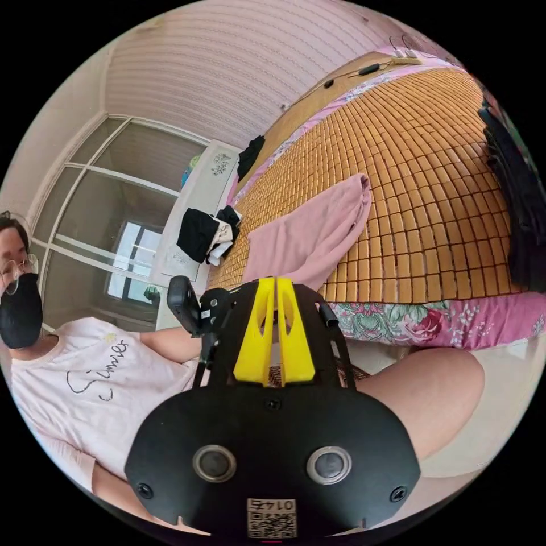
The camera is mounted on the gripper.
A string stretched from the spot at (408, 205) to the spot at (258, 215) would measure 66 cm.
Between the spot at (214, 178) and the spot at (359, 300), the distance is 187 cm.
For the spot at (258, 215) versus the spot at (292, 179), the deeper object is the spot at (258, 215).
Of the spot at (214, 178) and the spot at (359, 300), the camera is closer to the spot at (359, 300).
